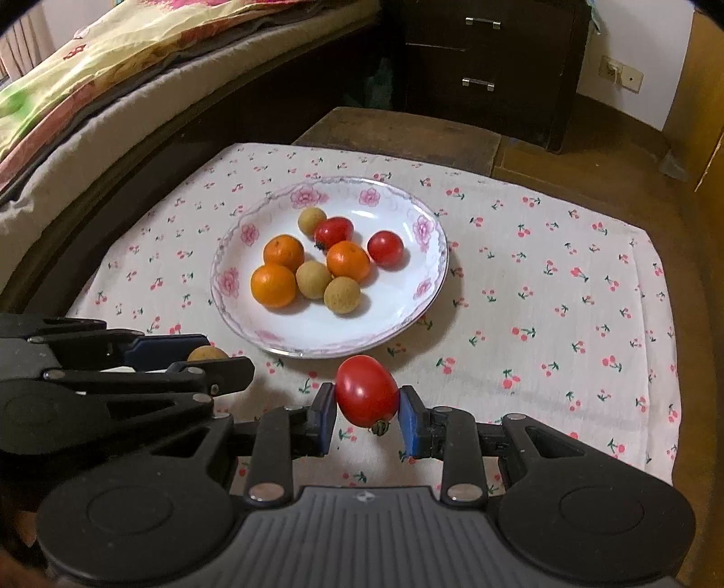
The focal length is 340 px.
The distance between the lens and the spot at pixel column 421, row 131 is 42.8 centimetres.
The distance between the lens and the spot at pixel column 630, row 207 is 70.5 centimetres.
The distance between the lens and the spot at pixel column 568, row 231 is 28.8 centimetres.
The distance between the lens and the spot at pixel column 279, row 351 is 20.7 centimetres.
The distance between the lens and the spot at pixel column 443, row 189 is 32.7 centimetres.
